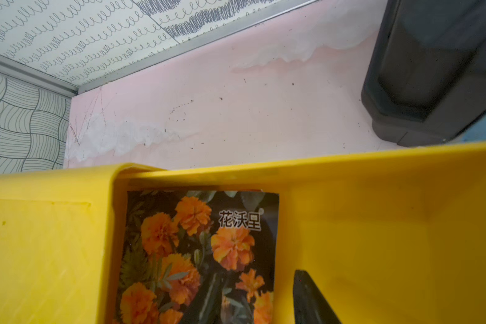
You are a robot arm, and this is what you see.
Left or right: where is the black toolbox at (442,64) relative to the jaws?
right
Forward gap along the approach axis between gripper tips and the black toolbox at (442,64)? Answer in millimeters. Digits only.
41
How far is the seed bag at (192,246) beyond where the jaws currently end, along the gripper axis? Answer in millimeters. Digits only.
26
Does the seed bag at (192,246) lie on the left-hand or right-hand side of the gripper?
left
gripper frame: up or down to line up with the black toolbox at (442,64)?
up
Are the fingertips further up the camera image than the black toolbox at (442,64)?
no
